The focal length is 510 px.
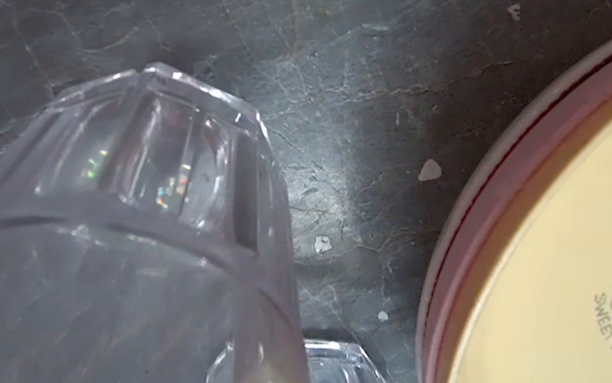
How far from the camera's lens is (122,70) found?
6.44 inches

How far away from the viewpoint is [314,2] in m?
0.162

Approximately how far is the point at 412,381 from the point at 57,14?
0.651 feet

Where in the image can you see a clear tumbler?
(86, 327)

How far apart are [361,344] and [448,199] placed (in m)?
0.070

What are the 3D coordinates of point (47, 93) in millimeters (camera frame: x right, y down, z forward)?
(-83, -30, 164)

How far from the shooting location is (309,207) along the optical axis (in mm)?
194

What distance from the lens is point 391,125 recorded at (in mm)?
184

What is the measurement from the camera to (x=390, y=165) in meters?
0.191

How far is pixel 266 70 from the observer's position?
0.556 feet

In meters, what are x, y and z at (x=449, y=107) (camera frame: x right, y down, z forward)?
(0.051, -0.029, 0.184)

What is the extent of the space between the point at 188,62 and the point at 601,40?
0.473ft

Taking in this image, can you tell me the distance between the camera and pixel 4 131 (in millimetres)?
168

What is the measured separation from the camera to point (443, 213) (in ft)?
0.666

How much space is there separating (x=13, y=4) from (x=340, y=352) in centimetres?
16.9
